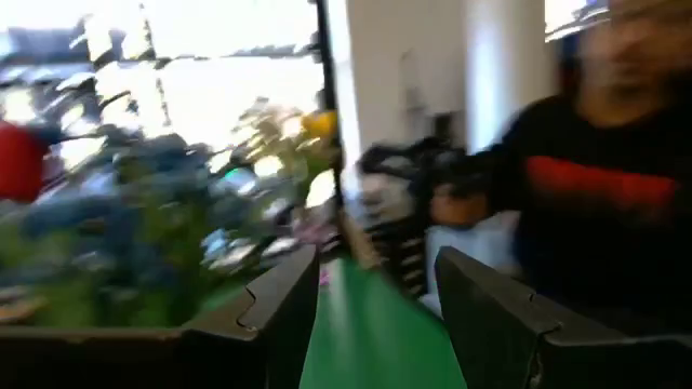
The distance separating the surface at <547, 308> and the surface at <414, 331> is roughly 50.6 cm.
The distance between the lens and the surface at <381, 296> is 63.4 cm.
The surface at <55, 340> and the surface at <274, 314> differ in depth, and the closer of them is the surface at <55, 340>.
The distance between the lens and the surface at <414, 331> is 53.4 cm.
